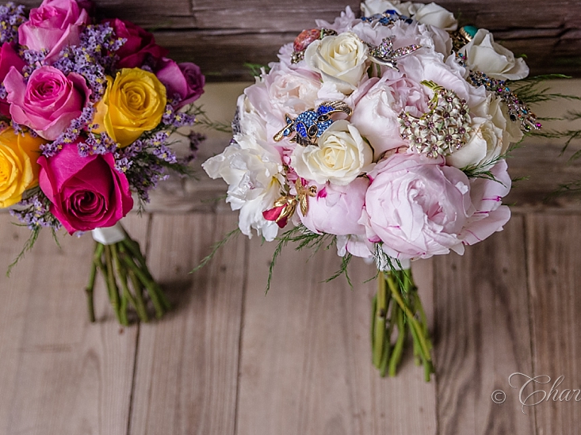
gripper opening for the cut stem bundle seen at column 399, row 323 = 49 millimeters.
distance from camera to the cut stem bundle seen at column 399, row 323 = 907 millimeters.
